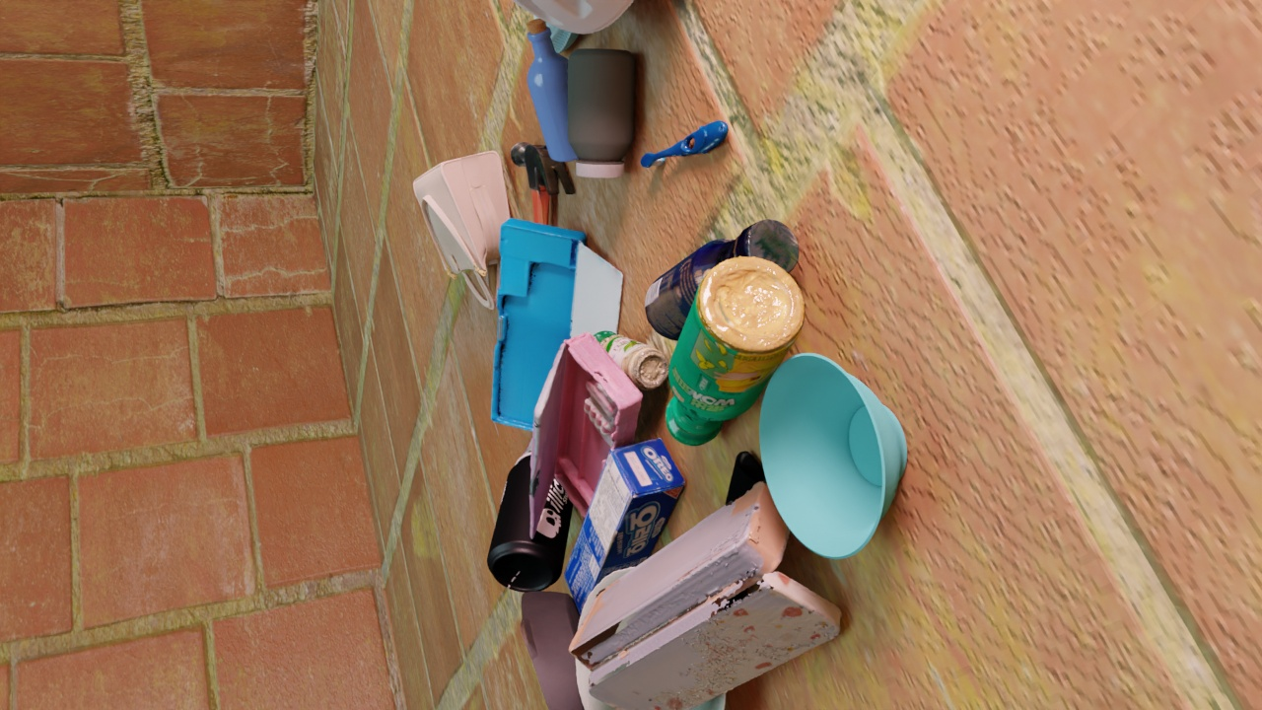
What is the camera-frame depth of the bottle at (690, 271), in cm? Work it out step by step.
Opposite edges: (646, 318), (791, 231)
Actual size across the view ≈ 12.2 cm
Size in the image = √((791 − 646)² + (318 − 231)²) = 169 px
Focal length ≈ 900 px
Distance = focal length × actual size ÷ size in the image = 900 × 12.2 ÷ 169 = 65.0 cm
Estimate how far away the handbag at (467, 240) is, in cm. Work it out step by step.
Opposite edges: (454, 158), (491, 310)
Actual size across the view ≈ 20.9 cm
Size in the image = √((491 − 454)² + (310 − 158)²) = 156 px
Distance = focal length × actual size ÷ size in the image = 900 × 20.9 ÷ 156 = 120.6 cm
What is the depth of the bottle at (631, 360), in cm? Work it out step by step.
Opposite edges: (604, 330), (657, 388)
Actual size across the view ≈ 7.2 cm
Size in the image = √((657 − 604)² + (388 − 330)²) = 79 px
Distance = focal length × actual size ÷ size in the image = 900 × 7.2 ÷ 79 = 82.0 cm
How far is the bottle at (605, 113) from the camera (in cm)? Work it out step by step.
Opposite edges: (601, 49), (601, 178)
Actual size across the view ≈ 11.5 cm
Size in the image = 178 − 49 = 129 px
Distance = focal length × actual size ÷ size in the image = 900 × 11.5 ÷ 129 = 80.2 cm
